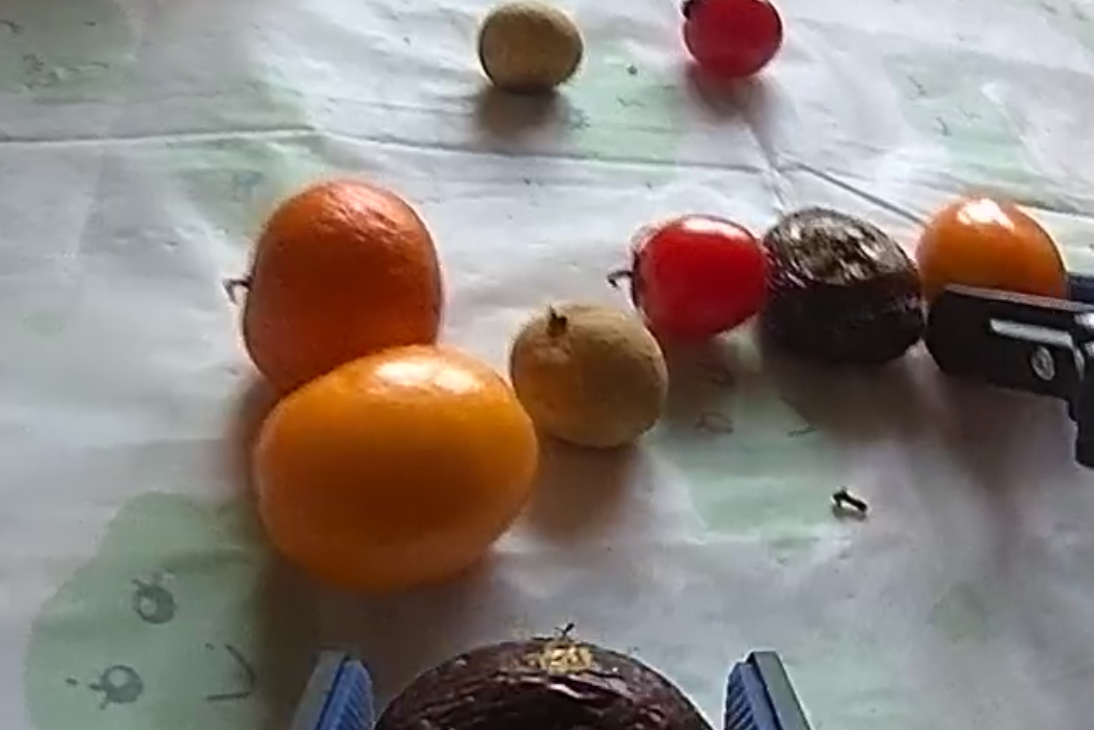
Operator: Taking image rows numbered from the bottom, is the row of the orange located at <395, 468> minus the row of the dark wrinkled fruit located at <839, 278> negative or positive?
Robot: Negative
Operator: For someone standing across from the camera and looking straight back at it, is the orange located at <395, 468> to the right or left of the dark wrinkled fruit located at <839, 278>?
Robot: Right
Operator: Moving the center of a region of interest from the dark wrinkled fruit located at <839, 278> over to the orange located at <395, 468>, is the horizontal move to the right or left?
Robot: Left
